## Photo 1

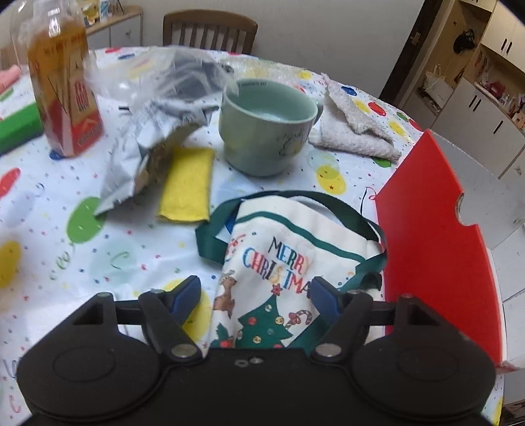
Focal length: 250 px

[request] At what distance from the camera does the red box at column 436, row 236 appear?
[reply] ~14.7 cm
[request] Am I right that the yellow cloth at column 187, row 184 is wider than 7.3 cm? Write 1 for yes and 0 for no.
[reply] 0
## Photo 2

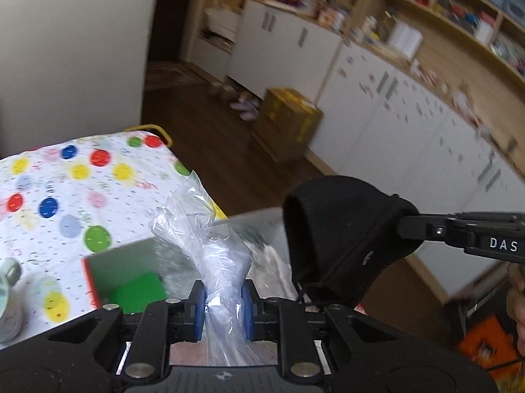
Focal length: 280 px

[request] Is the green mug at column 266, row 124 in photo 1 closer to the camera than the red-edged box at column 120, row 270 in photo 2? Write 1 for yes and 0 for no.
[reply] 1
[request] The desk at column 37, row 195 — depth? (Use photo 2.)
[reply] ~42.6 cm
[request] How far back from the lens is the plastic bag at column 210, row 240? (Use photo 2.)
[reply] ~17.2 cm
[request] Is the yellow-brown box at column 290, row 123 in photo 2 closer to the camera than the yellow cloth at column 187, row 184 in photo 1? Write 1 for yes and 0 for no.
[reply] 0
